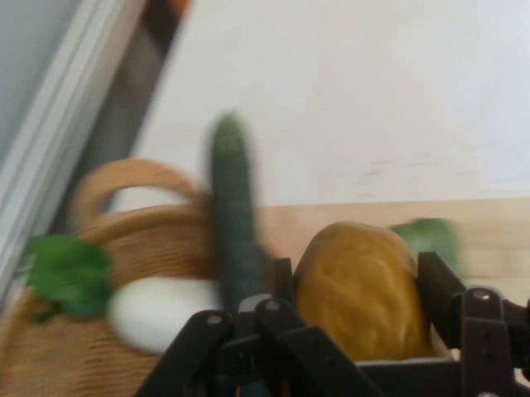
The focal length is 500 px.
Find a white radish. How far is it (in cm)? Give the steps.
Position in the image: (157, 310)
Endpoints: (120, 337), (192, 278)
Span in the image = sqrt((192 - 120)^2 + (337 - 278)^2) = 93 px
Actual span: about 7.2 cm
Distance from the camera = focal length * actual span / span in the image = 500 * 7.2 / 93 = 38.7 cm
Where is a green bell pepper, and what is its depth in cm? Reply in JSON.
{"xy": [426, 236], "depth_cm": 38.6}
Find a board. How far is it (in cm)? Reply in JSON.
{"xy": [489, 232], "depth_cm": 45.7}
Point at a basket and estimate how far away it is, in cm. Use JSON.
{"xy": [124, 223], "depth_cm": 43.9}
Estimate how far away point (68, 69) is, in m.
0.671
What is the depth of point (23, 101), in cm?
65.3
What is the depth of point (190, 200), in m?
0.450
